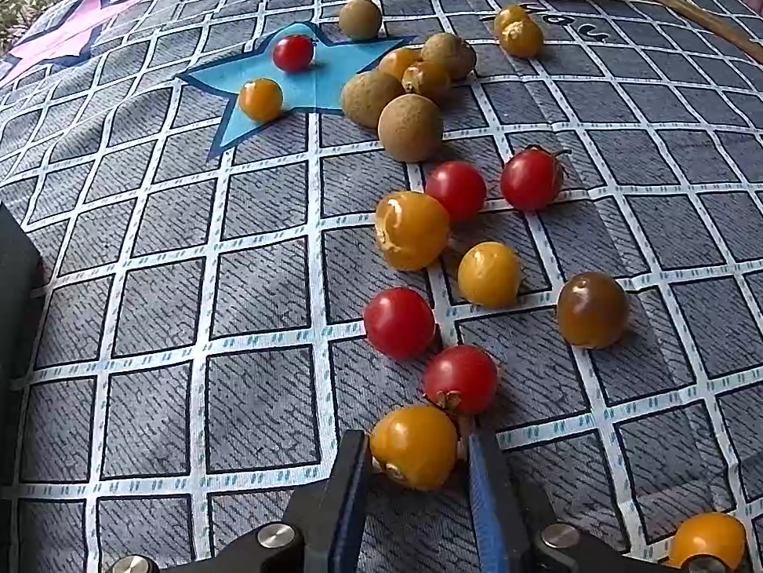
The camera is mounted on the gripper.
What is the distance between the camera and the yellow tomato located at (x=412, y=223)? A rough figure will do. 14 cm
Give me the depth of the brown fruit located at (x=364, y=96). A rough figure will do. 18 cm
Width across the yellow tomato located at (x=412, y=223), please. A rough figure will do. 2 cm
